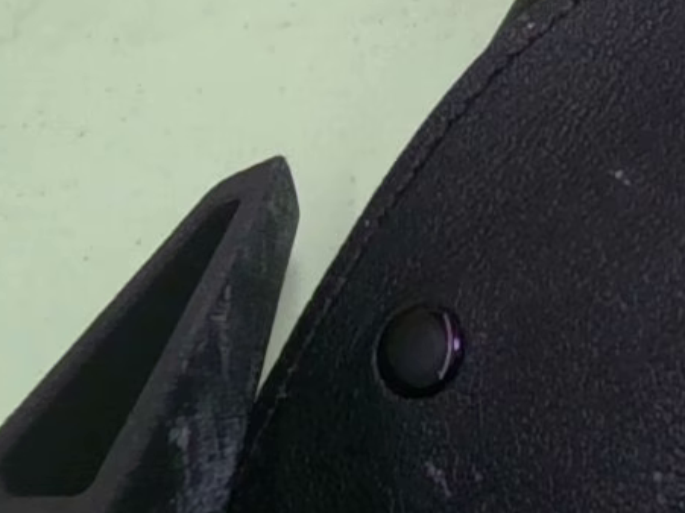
<question>I'd like the distance from the camera to the spot at x=397, y=418. (Unit: millimeters) Answer in JSON.</question>
<answer>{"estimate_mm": 91}</answer>
<question>From the camera's viewpoint, is the spot at x=64, y=462 closer in than the spot at x=362, y=3? Answer in JSON.</question>
<answer>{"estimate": true}</answer>
<question>Depth reading at the spot at x=20, y=67 (millimeters)? Answer in JSON.</question>
<answer>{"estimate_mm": 168}</answer>
<question>Checking: how far is the spot at x=640, y=123 from my camera right now (millimeters)? Answer in JSON.</question>
<answer>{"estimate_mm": 89}</answer>
<question>The spot at x=211, y=93 — depth (millimeters)? Answer in JSON.</question>
<answer>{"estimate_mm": 157}</answer>
<question>Please report the distance between the lens and the spot at x=296, y=50. (Unit: millimeters) Answer in JSON.</question>
<answer>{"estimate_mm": 155}</answer>
